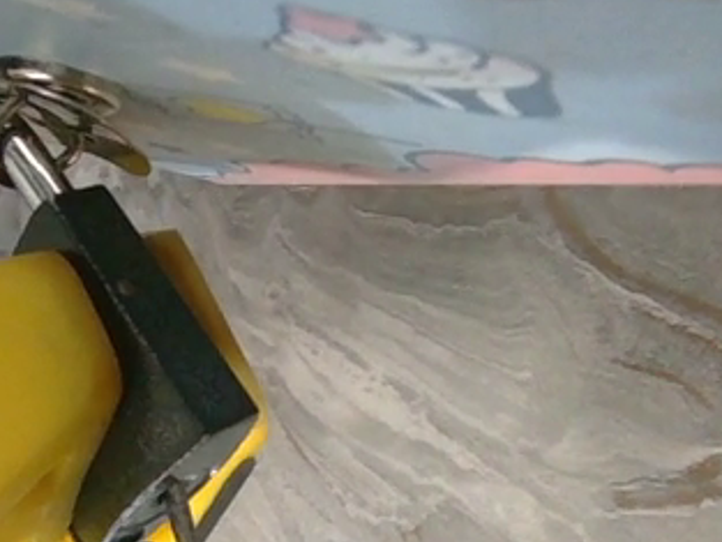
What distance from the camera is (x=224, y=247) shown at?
0.289 m

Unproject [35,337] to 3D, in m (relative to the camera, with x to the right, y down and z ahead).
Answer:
(-0.029, 0.006, 0.078)

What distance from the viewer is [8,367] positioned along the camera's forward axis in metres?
0.077

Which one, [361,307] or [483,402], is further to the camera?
[361,307]

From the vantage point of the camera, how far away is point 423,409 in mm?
194

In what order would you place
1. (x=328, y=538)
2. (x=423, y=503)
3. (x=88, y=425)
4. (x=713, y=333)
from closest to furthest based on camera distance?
(x=88, y=425) < (x=713, y=333) < (x=423, y=503) < (x=328, y=538)

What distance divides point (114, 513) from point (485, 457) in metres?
0.101

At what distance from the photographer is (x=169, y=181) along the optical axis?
13.11 inches

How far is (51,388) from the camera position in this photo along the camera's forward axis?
0.254 feet

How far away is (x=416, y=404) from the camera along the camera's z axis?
19.5 cm

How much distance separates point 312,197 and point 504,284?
76mm

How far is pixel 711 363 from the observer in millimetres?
128

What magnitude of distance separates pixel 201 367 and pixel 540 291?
87 mm

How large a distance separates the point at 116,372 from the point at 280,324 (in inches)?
6.88

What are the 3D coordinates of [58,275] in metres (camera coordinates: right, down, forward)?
(-0.028, 0.000, 0.081)

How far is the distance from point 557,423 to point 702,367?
3.3cm

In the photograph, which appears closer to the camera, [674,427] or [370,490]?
[674,427]

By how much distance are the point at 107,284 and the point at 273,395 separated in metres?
0.190

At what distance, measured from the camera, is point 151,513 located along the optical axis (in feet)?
0.299

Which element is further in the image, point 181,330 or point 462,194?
point 462,194

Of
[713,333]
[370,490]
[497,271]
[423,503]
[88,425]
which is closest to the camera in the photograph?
[88,425]

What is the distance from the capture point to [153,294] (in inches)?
3.27

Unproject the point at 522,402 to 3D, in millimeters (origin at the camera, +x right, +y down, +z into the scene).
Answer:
(28, 24, 164)
